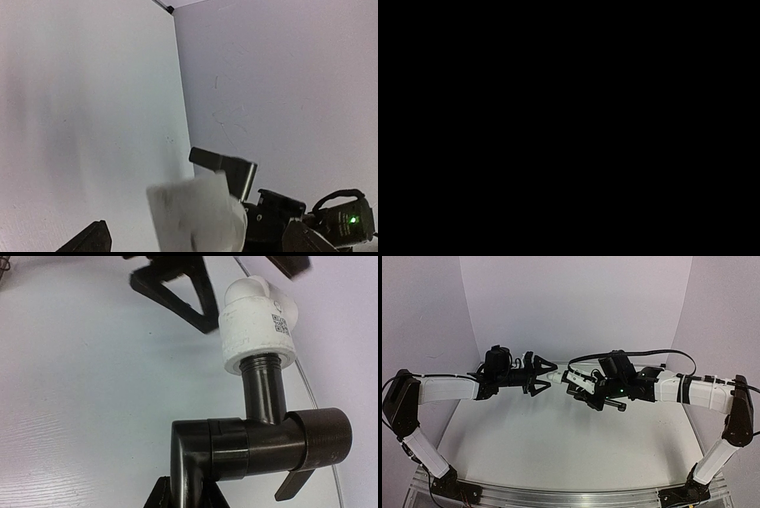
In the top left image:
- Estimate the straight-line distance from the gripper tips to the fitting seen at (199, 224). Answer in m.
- 0.005 meters
